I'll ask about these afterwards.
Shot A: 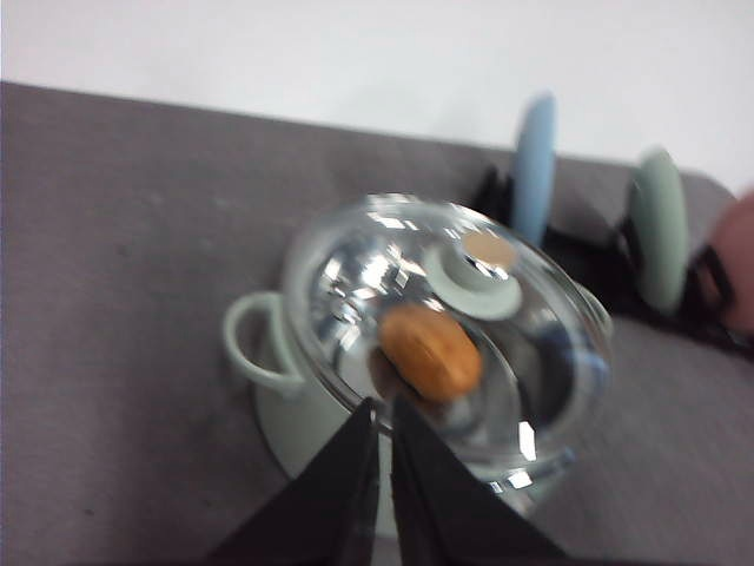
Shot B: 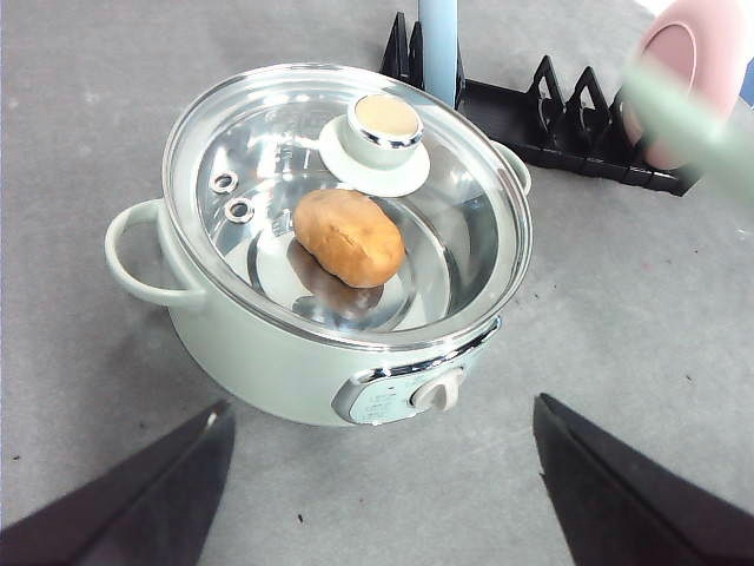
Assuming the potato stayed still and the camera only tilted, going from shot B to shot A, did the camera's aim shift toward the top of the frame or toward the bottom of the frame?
toward the top of the frame
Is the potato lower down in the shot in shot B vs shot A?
no
